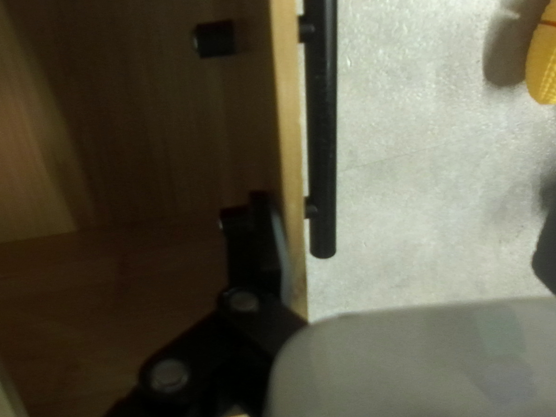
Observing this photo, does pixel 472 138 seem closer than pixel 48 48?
No

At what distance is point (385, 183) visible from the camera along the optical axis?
31.1 cm

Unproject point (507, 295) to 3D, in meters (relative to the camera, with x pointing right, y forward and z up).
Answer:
(0.171, 0.382, -0.065)

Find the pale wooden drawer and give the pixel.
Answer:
(290, 134)

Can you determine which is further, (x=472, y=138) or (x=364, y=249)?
(x=364, y=249)

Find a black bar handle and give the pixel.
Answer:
[322, 106]

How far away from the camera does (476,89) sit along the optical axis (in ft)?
0.95

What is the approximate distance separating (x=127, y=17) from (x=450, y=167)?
0.692ft

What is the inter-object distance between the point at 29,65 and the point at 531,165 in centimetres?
29.9

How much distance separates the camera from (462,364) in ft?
0.25

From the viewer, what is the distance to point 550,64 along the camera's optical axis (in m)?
0.26

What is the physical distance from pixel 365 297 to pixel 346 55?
176 millimetres

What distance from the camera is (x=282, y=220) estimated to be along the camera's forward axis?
0.435ft

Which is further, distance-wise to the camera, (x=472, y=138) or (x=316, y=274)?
(x=316, y=274)

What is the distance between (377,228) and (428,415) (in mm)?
264

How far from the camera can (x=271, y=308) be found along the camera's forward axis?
0.10 m

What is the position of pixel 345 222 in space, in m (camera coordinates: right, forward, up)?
(0.044, 0.321, -0.009)

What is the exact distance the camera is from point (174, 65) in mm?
231

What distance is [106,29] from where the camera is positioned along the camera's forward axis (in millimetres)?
217
